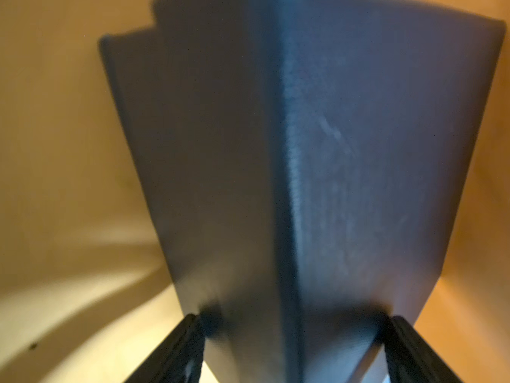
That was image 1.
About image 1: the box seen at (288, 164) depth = 4.3cm.
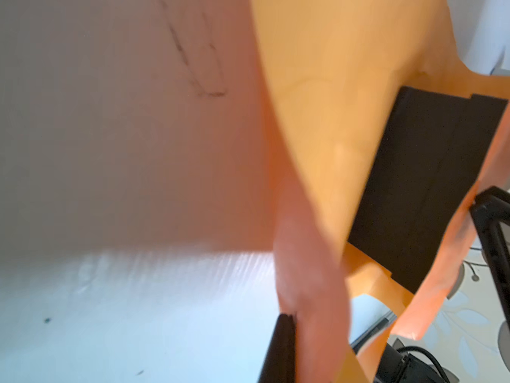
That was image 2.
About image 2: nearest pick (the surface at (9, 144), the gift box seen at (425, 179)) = The surface at (9, 144).
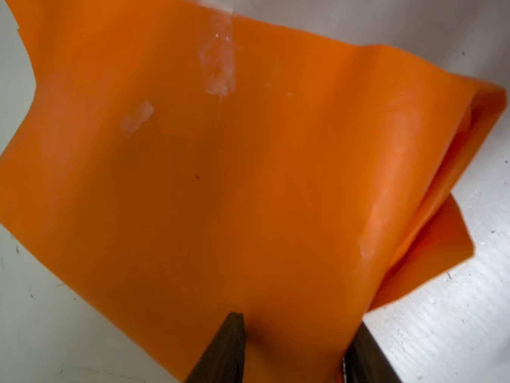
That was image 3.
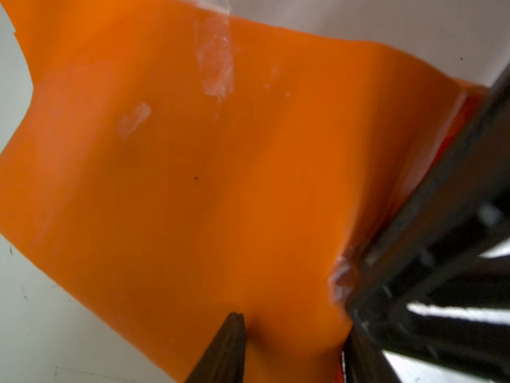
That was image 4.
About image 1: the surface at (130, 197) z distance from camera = 9.5cm.
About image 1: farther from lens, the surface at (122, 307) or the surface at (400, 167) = The surface at (122, 307).
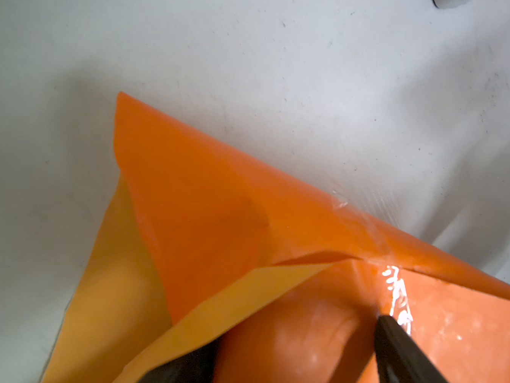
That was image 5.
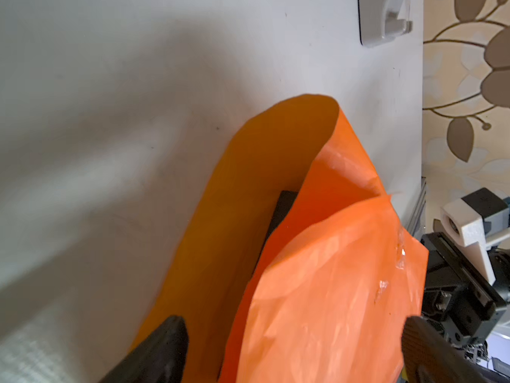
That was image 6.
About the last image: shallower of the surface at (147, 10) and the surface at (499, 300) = The surface at (147, 10).
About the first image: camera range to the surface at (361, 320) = 7.8cm.
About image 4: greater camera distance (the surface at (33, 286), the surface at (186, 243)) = The surface at (33, 286).
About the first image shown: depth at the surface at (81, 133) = 8.2cm.
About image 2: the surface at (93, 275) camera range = 9.5cm.
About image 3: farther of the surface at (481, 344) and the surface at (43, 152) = The surface at (43, 152).
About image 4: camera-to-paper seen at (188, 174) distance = 11.0cm.
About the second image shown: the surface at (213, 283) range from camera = 13.4cm.
